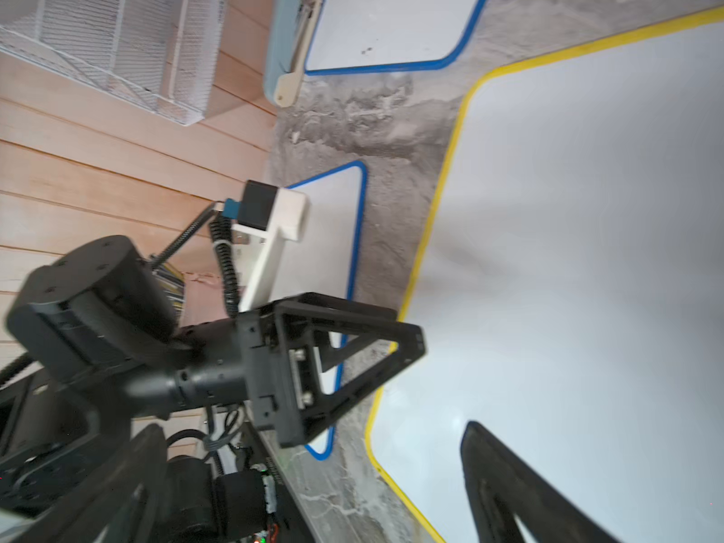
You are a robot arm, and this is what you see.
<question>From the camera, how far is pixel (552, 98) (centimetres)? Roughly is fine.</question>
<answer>From the viewpoint of this photo, pixel (552, 98) is 21 centimetres away.</answer>
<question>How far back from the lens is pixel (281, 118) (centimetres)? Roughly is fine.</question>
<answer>The range from the camera to pixel (281, 118) is 51 centimetres.</answer>
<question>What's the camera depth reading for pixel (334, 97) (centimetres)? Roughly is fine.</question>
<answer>As far as I can tell, pixel (334, 97) is 39 centimetres from the camera.</answer>
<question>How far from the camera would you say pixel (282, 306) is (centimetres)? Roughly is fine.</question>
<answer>From the lens, pixel (282, 306) is about 15 centimetres away.</answer>
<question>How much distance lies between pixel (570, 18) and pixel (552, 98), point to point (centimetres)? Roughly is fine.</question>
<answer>Pixel (552, 98) lies at a distance from pixel (570, 18) of about 4 centimetres.</answer>
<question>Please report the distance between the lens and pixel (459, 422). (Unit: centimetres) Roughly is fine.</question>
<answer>The range from the camera to pixel (459, 422) is 22 centimetres.</answer>
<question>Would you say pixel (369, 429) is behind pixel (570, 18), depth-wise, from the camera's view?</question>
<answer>Yep</answer>
